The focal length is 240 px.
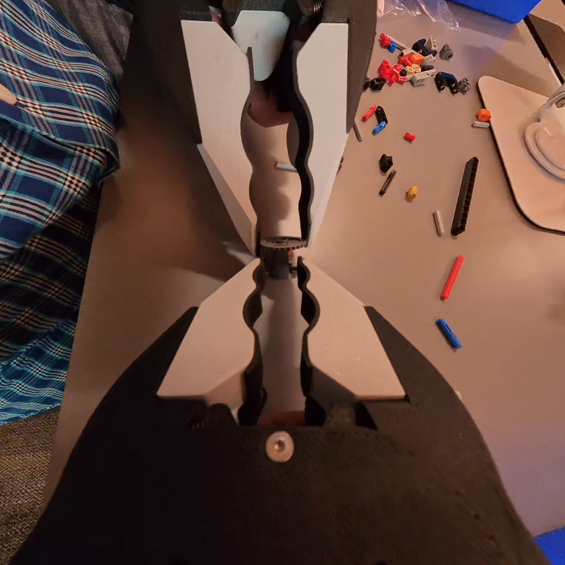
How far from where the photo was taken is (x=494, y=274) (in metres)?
0.212

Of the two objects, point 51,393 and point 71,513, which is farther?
point 51,393

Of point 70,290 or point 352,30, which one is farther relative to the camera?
point 70,290

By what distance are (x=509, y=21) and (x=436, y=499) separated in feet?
2.227

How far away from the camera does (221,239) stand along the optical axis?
6.32 inches

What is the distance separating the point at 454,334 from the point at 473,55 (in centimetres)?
40.8

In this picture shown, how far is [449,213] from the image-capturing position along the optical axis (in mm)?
222

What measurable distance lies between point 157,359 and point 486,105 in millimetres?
433

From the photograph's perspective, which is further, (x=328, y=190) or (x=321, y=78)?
(x=328, y=190)

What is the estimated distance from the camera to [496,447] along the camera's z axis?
0.533 feet

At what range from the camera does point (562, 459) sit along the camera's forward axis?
17.1cm

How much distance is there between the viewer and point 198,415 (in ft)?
0.199

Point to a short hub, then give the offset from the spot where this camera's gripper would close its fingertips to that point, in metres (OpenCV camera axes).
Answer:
(276,244), offset (-0.004, -0.007, -0.013)

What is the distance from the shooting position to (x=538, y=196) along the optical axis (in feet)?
0.850

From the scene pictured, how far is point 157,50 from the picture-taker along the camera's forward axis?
0.092 metres

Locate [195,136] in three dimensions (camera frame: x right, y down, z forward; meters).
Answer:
(-0.039, -0.066, 0.107)

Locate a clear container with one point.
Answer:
(550,131)

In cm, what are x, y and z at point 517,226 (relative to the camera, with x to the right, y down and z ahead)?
(23.8, -5.7, 24.0)

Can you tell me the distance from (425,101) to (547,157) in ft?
0.517

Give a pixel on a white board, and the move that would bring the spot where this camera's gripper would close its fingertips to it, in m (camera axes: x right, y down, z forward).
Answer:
(519, 171), offset (0.265, -0.109, 0.113)
